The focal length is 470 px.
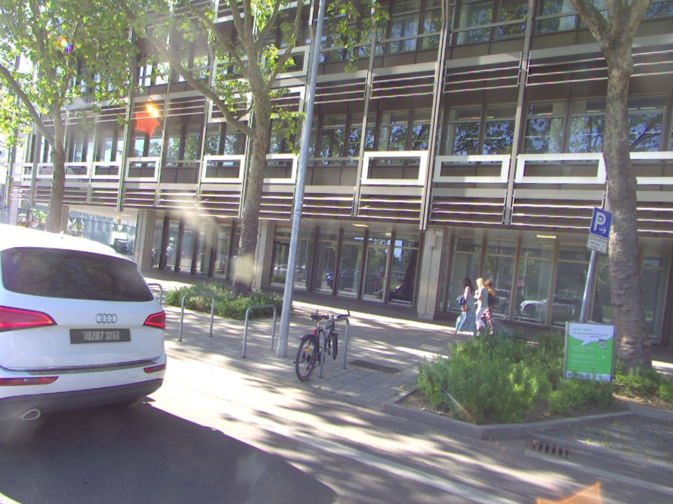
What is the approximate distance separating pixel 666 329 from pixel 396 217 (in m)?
9.44

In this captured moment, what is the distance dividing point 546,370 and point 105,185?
2179 centimetres

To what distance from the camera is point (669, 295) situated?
53.4 feet

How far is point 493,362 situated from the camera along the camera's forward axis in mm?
8131

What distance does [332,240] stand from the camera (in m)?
26.3

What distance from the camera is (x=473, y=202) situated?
15334 millimetres

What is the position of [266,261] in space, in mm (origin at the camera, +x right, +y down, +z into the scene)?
(-3039, 416, 20273)

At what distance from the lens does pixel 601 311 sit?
17.2 m

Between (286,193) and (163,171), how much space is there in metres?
7.00

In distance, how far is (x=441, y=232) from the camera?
55.6 ft

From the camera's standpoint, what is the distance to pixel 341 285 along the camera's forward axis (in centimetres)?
2694

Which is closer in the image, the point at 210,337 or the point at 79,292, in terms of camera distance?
the point at 79,292

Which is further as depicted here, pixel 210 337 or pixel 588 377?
pixel 210 337

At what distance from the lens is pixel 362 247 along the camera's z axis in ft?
71.2

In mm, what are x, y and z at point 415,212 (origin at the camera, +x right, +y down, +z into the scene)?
(2571, -1254, 15796)

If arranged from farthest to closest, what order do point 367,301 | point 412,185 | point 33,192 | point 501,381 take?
point 33,192, point 367,301, point 412,185, point 501,381

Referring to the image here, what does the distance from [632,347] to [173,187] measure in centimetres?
1788

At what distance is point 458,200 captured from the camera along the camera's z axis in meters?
16.4

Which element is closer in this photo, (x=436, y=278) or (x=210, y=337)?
(x=210, y=337)

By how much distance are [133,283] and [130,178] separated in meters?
21.7

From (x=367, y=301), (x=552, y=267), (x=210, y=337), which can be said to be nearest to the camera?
(x=210, y=337)

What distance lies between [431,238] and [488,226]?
1.85 m

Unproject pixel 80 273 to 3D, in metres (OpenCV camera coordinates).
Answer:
(-2.17, 0.17, 3.85)
